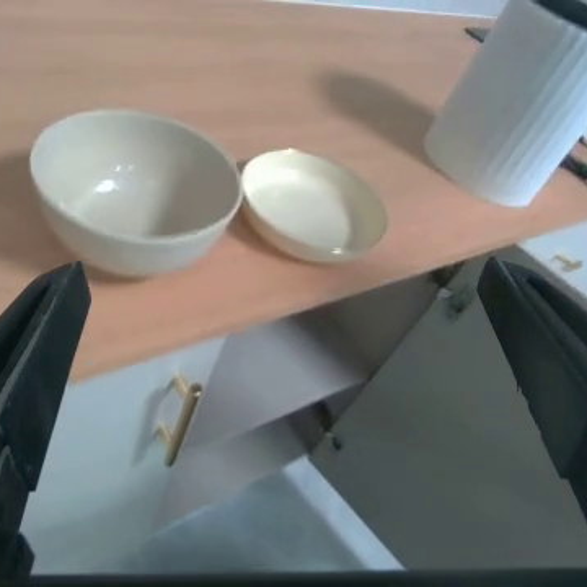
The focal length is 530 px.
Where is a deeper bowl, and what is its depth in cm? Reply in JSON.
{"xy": [136, 188], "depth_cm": 42.9}
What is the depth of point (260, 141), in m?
0.560
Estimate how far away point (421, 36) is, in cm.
102.8
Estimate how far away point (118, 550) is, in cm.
80.4
